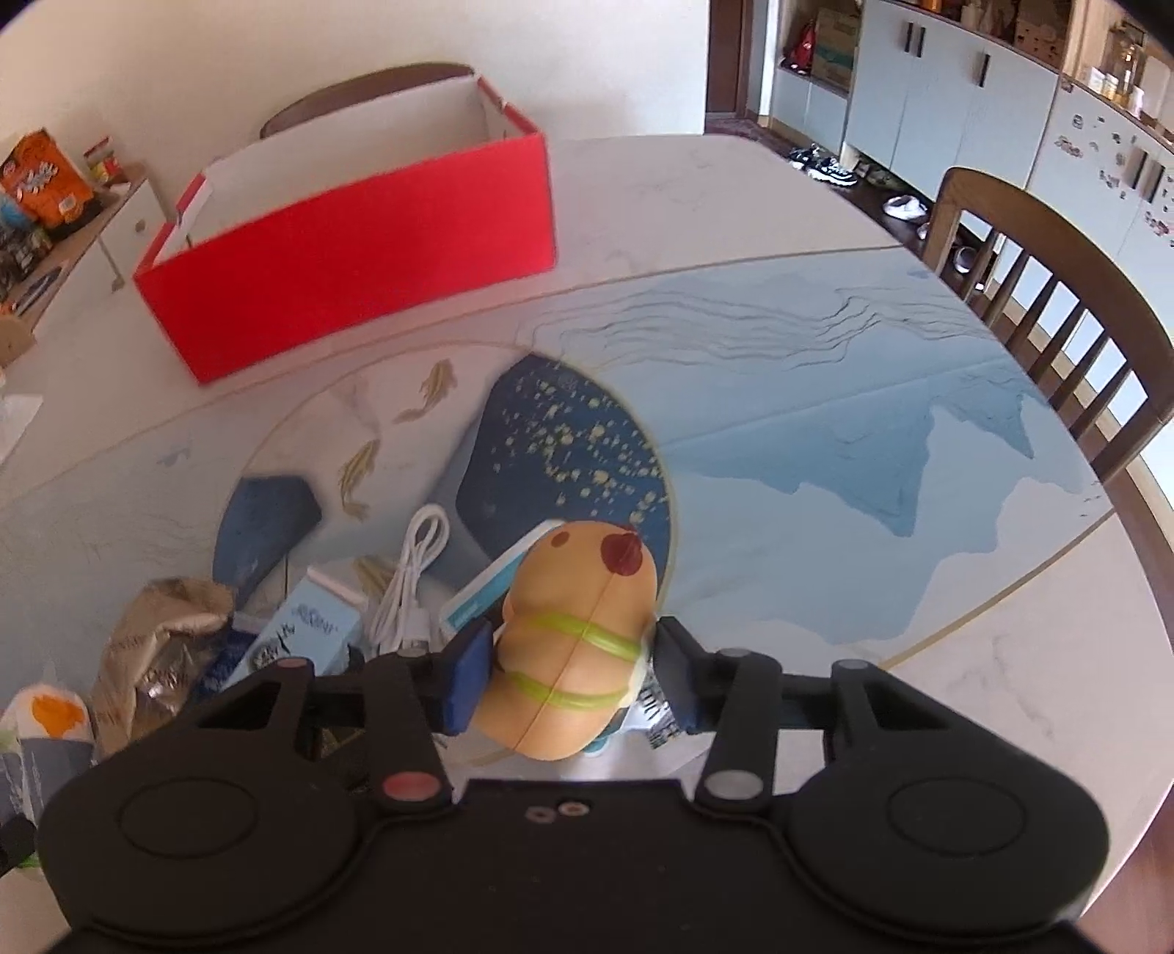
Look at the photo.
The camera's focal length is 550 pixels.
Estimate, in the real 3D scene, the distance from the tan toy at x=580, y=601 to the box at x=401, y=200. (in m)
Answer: 0.271
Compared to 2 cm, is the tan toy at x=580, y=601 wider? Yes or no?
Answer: yes
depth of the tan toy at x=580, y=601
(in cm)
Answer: 13.2
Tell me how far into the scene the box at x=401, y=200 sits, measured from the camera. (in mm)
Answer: 278
